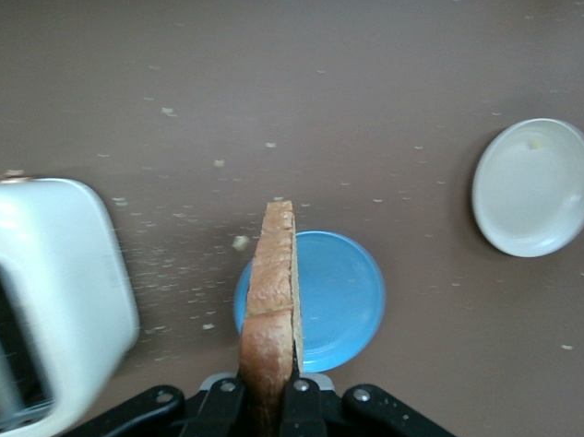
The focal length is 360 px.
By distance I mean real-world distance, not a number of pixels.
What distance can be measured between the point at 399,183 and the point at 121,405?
0.445 m

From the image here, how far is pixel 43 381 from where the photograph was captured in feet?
0.956

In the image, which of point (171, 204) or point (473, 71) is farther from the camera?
point (473, 71)

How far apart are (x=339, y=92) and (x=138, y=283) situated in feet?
1.155

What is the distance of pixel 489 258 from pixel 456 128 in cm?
20.1

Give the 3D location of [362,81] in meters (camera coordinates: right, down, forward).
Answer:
(0.091, -0.177, 0.462)

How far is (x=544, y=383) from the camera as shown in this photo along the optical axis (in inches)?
22.88

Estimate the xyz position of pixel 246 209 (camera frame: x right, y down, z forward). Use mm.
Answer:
(-58, -11, 461)

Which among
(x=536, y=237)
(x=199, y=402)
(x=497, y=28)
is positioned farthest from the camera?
(x=536, y=237)

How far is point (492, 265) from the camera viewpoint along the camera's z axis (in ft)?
1.747

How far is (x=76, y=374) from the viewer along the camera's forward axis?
0.297 m

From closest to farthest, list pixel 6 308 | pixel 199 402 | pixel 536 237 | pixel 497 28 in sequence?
pixel 199 402 < pixel 6 308 < pixel 497 28 < pixel 536 237

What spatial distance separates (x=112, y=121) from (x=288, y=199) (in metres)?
0.230

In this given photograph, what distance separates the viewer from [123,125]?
0.422 meters

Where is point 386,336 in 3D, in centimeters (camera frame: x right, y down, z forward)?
(13.9, 17.5, 52.1)

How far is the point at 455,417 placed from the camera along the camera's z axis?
0.561m

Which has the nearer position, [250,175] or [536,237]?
[250,175]

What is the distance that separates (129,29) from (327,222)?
0.329 metres

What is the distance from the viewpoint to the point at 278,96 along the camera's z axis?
44.7 centimetres

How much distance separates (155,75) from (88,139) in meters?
0.109

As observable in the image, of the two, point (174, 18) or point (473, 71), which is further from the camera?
point (473, 71)

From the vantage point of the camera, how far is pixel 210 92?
1.422 feet

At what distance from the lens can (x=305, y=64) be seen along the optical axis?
0.448 m
